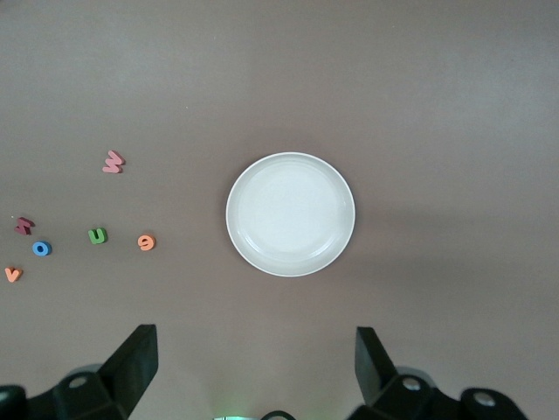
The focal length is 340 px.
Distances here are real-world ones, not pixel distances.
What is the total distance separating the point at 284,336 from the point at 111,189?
382mm

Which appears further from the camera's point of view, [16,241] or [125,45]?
[16,241]

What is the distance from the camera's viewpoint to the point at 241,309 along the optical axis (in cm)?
58.7

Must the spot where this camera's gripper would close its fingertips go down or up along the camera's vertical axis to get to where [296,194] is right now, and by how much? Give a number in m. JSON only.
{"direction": "up", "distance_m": 0.086}

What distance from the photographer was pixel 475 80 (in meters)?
0.494

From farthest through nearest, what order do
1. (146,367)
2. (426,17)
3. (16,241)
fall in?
1. (16,241)
2. (426,17)
3. (146,367)

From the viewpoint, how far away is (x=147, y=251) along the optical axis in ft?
1.844

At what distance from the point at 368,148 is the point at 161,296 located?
1.389 ft

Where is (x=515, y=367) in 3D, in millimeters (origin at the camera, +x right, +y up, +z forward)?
(425, -284, 608)

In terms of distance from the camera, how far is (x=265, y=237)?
549 mm

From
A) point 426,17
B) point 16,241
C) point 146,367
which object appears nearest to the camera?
point 146,367

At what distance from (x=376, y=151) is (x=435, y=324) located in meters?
0.322

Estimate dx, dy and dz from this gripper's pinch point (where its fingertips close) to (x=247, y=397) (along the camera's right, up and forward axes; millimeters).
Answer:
(-53, -291, 469)

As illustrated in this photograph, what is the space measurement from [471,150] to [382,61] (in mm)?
194

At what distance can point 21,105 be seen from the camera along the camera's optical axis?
1.661 feet

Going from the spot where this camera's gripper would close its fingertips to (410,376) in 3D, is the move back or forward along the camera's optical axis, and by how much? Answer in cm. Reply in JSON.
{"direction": "back", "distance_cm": 5.6}

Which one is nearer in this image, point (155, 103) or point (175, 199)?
point (155, 103)

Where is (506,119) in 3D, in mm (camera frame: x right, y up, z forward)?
(340, 139, 507)

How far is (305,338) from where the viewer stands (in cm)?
59.9

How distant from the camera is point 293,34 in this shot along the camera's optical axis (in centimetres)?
48.0

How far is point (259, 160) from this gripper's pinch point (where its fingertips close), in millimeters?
362

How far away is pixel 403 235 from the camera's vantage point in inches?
21.69

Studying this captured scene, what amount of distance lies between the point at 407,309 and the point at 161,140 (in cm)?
49.3

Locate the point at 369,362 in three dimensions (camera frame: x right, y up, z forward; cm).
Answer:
(3.2, -5.5, 12.2)

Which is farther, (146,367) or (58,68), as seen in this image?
(58,68)

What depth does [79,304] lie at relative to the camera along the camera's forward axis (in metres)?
0.587

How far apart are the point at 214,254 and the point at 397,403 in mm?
489
